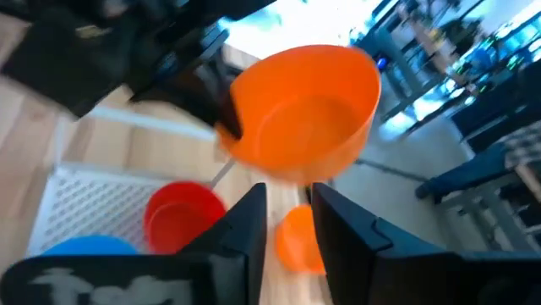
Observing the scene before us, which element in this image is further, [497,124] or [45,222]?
[497,124]

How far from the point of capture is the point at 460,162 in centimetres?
417.2

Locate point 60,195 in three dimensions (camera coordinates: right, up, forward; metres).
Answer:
(-0.259, -0.054, 0.339)

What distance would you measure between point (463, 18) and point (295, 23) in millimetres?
2096

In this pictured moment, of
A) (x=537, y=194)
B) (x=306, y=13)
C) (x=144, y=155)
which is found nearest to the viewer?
(x=144, y=155)

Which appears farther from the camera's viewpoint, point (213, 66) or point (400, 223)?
point (400, 223)

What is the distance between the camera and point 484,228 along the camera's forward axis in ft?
8.524

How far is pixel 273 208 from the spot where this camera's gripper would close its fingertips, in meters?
0.423

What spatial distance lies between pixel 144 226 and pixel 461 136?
538.7 cm

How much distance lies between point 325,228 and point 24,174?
398 mm

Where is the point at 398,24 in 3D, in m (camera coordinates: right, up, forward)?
(1.746, 1.712, 3.679)

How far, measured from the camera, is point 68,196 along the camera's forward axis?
0.344m

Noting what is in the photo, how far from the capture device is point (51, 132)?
0.374 meters

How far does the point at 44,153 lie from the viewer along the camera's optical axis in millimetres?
355

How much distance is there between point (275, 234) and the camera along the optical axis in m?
0.488

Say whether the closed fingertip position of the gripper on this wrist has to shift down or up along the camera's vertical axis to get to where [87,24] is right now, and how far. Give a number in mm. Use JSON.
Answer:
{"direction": "up", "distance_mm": 72}

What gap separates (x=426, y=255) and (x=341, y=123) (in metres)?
0.180

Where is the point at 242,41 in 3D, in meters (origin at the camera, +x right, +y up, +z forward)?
(-0.246, 1.012, 2.524)

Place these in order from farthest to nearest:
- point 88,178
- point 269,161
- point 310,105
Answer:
point 88,178 > point 310,105 > point 269,161

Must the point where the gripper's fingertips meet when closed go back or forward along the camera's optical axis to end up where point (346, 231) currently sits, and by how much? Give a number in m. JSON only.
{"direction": "back", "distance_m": 0.037}

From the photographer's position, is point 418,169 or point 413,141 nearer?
point 418,169

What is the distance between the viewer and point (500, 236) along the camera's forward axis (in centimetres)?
251.8

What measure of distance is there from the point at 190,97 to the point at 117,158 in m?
0.281

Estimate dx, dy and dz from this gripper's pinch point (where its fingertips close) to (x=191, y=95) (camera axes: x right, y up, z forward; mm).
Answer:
(-63, 56, 77)

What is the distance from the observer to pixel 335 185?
7.022 ft

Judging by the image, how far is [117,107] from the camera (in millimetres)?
453

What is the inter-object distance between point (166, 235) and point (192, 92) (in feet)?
0.876
